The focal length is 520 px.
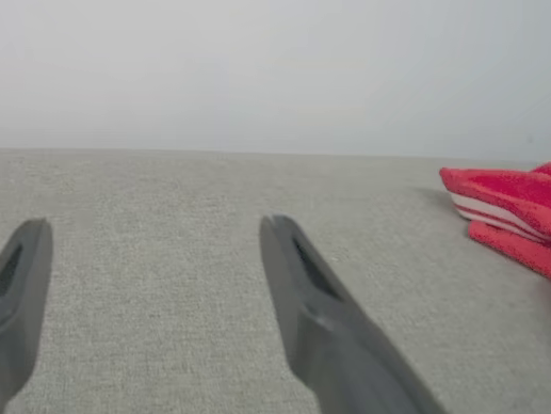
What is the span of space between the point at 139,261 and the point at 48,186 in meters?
0.120

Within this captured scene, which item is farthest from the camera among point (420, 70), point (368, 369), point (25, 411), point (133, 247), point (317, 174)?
point (420, 70)

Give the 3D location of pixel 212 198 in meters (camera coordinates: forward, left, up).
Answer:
(0.405, 0.048, 0.006)

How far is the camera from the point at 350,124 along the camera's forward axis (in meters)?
0.686

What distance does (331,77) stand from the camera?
641 millimetres

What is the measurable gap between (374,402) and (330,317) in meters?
0.014

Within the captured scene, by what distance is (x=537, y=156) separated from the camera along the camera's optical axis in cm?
80.6

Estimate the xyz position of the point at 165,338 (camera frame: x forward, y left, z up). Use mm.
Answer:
(281, 58, -70)

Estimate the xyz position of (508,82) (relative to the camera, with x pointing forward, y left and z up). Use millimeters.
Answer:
(732, -292, 160)

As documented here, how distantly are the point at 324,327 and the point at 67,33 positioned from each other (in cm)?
52.5

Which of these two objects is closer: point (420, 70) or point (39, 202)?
point (39, 202)

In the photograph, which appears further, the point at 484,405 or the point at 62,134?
the point at 62,134

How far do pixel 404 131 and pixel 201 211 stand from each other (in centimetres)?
40.9

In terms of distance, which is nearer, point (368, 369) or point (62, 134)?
point (368, 369)

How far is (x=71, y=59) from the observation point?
531 millimetres

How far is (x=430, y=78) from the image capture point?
0.687 metres

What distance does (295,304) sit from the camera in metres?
0.089

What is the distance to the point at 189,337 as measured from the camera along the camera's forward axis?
284 mm

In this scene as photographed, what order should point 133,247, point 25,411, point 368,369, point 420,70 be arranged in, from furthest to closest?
point 420,70, point 133,247, point 25,411, point 368,369

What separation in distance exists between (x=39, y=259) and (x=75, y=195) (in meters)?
0.311

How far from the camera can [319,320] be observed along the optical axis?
0.274 feet

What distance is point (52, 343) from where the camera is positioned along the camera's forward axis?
0.262m

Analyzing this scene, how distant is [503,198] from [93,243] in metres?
0.289
